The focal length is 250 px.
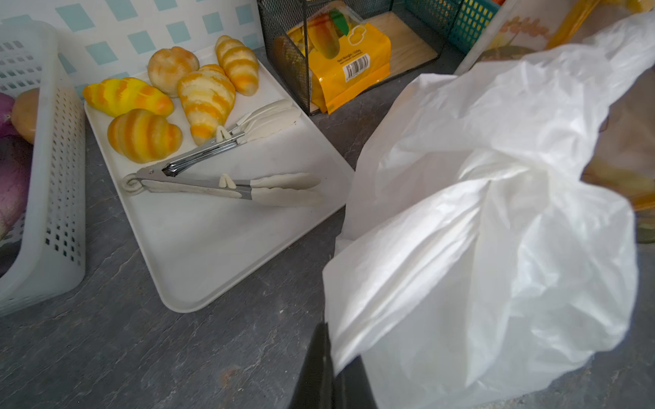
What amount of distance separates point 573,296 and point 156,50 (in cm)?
59.1

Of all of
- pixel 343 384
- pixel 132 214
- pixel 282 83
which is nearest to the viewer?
pixel 343 384

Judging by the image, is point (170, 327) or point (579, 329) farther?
point (170, 327)

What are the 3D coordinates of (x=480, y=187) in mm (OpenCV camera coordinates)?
(48, -5, 79)

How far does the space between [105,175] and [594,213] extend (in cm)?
47.9

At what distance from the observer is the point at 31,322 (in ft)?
0.922

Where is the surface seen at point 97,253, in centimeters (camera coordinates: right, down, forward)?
(-27.4, 5.4, 31.2)

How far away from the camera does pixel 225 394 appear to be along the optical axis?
10.25 inches

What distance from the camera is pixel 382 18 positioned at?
1.696 ft

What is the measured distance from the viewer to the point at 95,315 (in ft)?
0.935

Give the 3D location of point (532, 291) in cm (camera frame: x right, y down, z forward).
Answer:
(6.1, 2.4, 7.6)

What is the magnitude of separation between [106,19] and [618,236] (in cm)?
58.5

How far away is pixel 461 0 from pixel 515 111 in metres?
0.487

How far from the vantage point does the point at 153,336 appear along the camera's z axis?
278mm

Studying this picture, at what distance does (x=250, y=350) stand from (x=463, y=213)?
272 mm

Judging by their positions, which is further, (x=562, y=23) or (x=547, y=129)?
(x=562, y=23)

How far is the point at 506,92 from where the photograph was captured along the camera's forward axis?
9.0 cm

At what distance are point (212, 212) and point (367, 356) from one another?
29.7 centimetres

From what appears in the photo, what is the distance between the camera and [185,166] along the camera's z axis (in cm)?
34.8

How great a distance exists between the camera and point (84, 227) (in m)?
0.315

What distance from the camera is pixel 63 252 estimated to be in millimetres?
261

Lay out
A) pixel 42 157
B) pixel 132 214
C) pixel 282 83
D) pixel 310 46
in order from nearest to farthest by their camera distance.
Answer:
pixel 42 157 → pixel 132 214 → pixel 310 46 → pixel 282 83

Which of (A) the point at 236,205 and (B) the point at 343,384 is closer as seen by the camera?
(B) the point at 343,384
